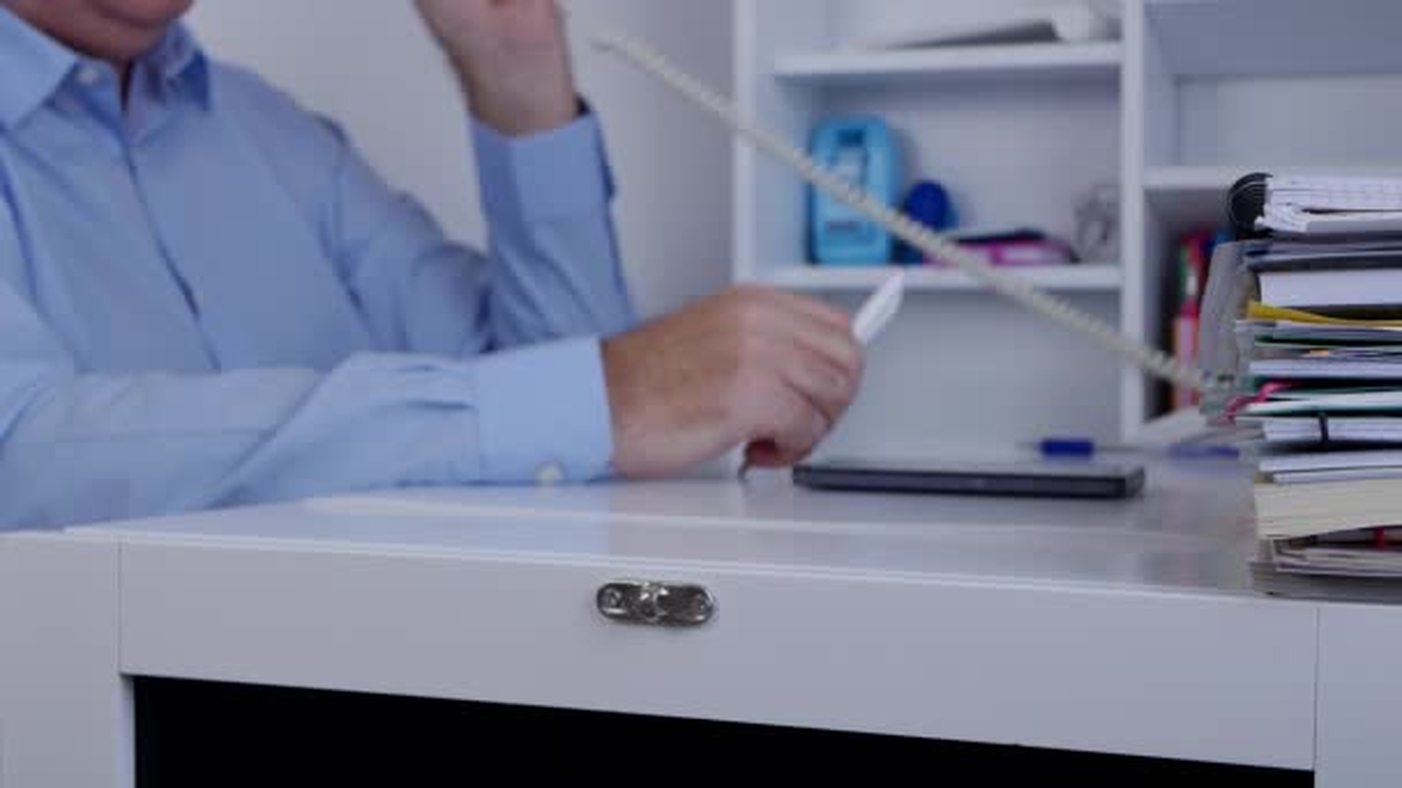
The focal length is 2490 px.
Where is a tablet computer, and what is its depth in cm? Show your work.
Pixel: (974, 478)
Edges: (794, 473), (1144, 478)
Apparent span = √((1144 - 794)² + (478 - 473)²) = 350 px
Actual span ≈ 22.0 cm
Distance = focal length × actual span / apparent span = 2490 × 22.0 / 350 = 156.5 cm
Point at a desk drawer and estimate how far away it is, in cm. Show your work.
Pixel: (741, 646)
Edges: (123, 609), (1313, 683)
Apparent span = √((1313 - 123)² + (683 - 609)²) = 1192 px
Actual span ≈ 55.5 cm
Distance = focal length × actual span / apparent span = 2490 × 55.5 / 1192 = 115.9 cm
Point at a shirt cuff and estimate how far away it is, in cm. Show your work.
Pixel: (545, 413)
Edges: (536, 480), (554, 344)
Apparent span = √((554 - 536)² + (480 - 344)²) = 137 px
Actual span ≈ 8.9 cm
Distance = focal length × actual span / apparent span = 2490 × 8.9 / 137 = 161.8 cm
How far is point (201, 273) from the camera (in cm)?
199.7
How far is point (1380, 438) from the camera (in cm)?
109.8
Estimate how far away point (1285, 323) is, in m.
1.113
